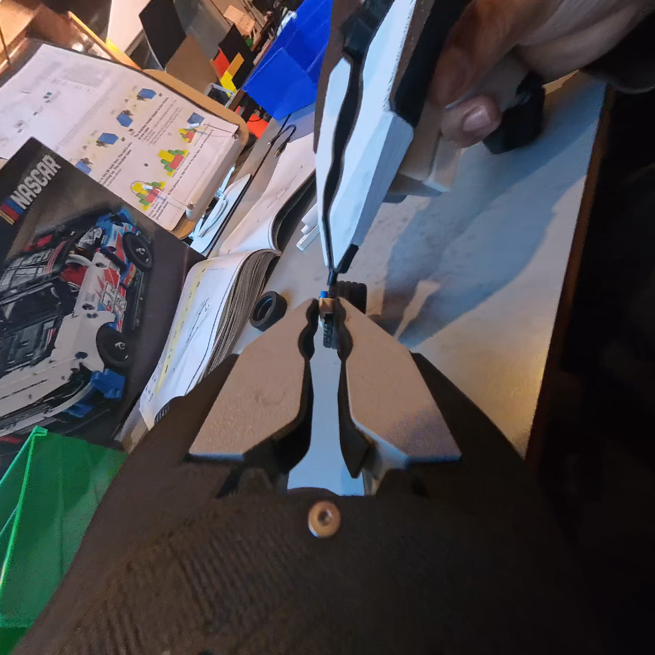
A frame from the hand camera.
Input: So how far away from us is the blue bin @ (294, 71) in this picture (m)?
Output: 0.515
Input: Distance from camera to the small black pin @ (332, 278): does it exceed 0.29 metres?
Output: No
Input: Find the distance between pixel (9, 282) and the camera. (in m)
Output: 0.340
